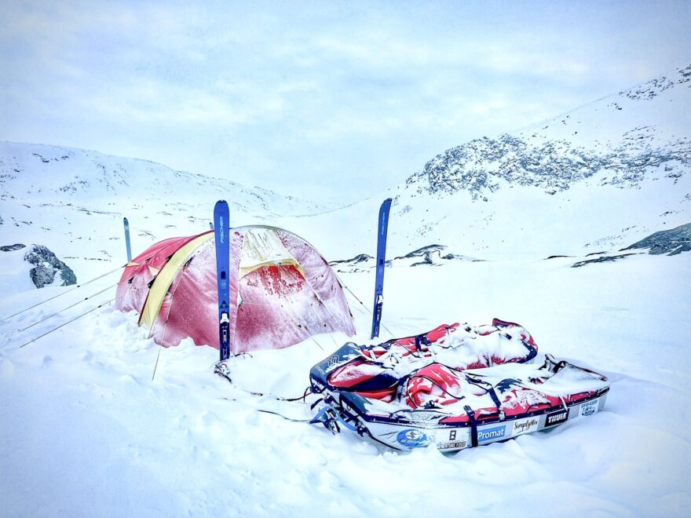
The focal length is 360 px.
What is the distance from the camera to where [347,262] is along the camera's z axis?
20.1 meters

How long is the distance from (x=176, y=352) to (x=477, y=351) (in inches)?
172

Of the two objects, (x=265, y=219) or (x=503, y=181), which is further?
(x=265, y=219)

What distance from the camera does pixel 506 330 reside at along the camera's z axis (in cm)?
552

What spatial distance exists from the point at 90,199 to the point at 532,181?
5574cm

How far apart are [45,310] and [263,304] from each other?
5006mm

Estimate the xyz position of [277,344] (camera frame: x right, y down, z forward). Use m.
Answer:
(-1.08, 1.36, 5.77)

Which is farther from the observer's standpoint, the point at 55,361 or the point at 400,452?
the point at 55,361

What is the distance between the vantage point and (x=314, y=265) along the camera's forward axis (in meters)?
6.69

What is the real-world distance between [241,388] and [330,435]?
1.58 metres

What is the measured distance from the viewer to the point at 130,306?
7.30 metres

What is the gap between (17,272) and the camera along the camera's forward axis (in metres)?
10.8

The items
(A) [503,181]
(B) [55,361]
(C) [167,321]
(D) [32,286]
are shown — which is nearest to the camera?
(B) [55,361]

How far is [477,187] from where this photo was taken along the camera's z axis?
35.2m

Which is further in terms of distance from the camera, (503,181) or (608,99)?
(608,99)

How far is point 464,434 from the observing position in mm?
3326

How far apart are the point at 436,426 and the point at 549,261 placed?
34.1 feet

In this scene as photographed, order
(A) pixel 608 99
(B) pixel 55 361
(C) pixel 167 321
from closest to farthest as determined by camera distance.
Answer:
(B) pixel 55 361
(C) pixel 167 321
(A) pixel 608 99

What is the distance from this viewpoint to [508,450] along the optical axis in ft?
10.7

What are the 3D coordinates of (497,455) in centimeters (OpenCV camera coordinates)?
(134, 173, 319)

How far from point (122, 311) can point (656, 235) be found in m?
15.5

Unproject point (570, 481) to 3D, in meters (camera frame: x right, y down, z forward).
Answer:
(1.75, 1.73, 2.82)

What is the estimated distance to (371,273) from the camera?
14781 millimetres
